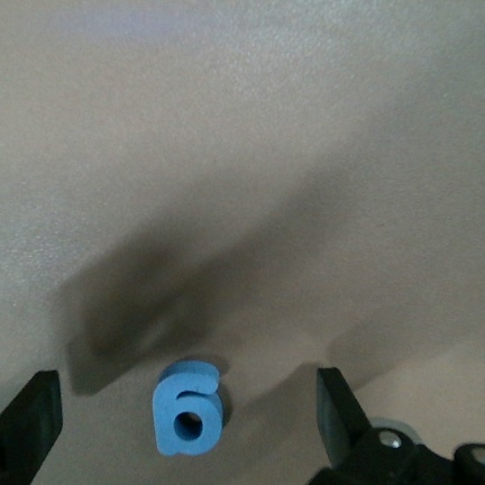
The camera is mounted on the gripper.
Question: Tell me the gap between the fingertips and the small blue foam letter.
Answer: Approx. 1.5 cm

